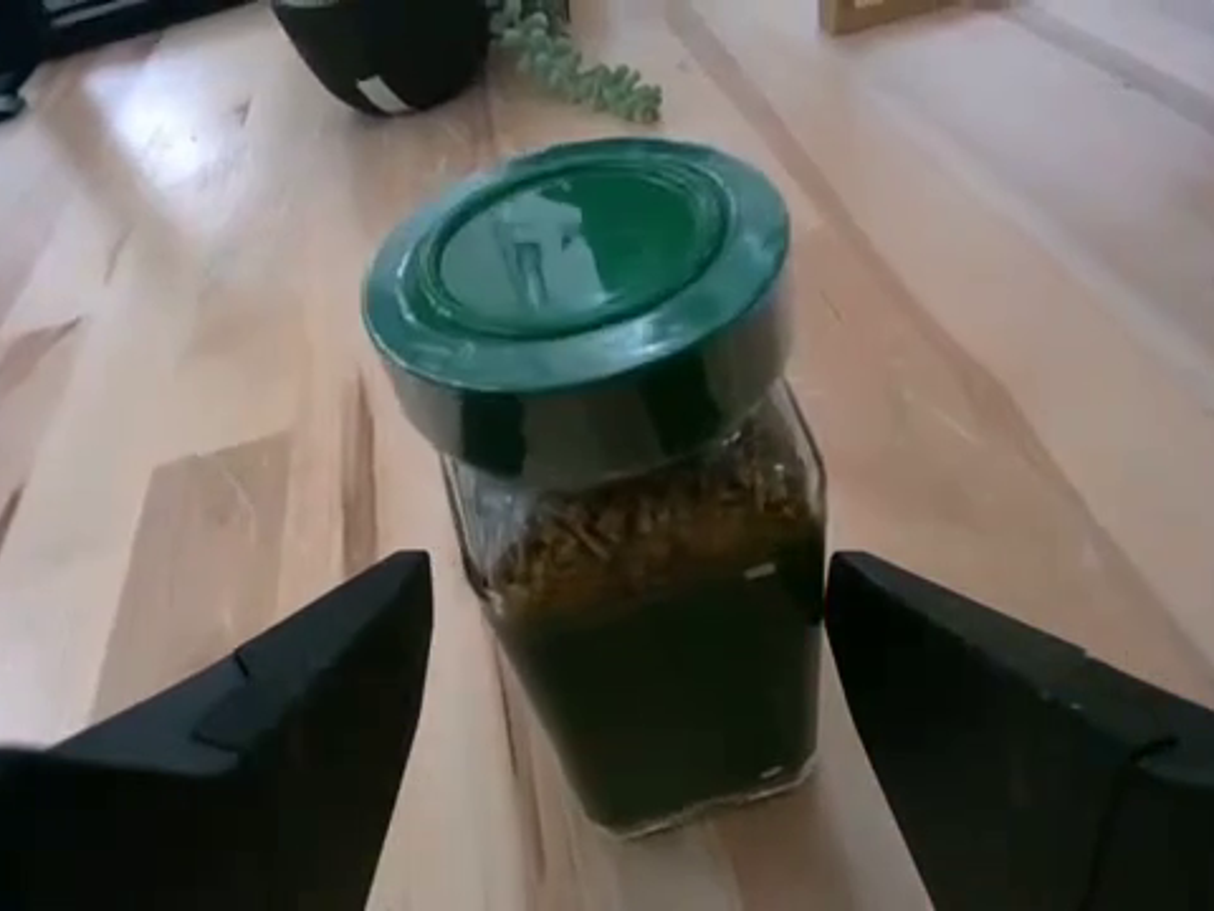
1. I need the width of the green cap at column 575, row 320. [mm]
38
